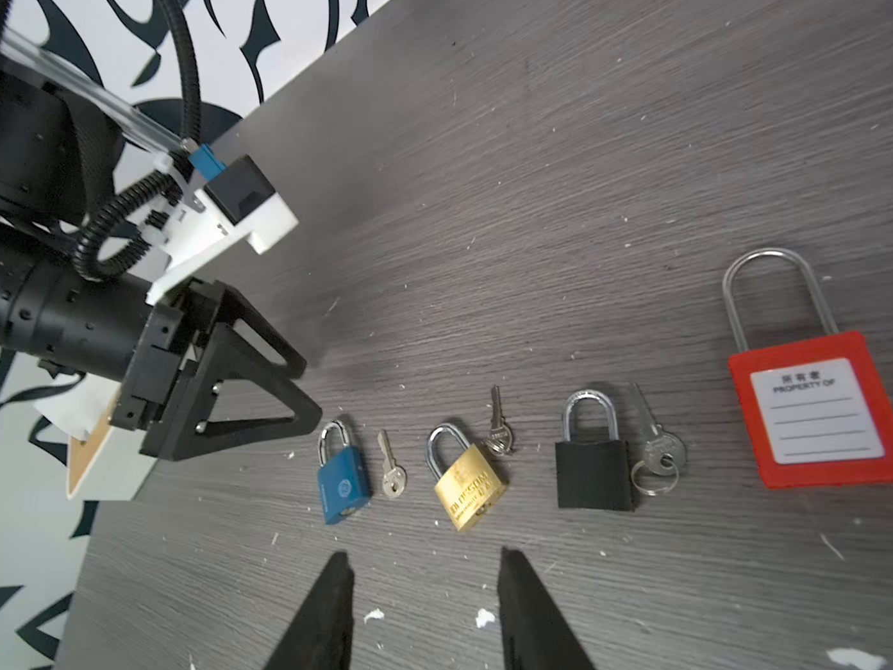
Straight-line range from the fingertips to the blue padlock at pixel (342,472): 20.1 cm.
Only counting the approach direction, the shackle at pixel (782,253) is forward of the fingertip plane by 10.3 cm.
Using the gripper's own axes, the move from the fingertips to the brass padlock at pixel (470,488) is 2.5 cm right, 8.6 cm down and 10.5 cm forward.
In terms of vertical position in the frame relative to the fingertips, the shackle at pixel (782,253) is further up.
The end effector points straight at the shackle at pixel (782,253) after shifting 14.4 cm right and 3.5 cm up.
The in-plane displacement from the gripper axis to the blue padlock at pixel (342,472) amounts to 5.4 cm left and 12.1 cm down.
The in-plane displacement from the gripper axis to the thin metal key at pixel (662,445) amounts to 10.3 cm right and 3.9 cm down.
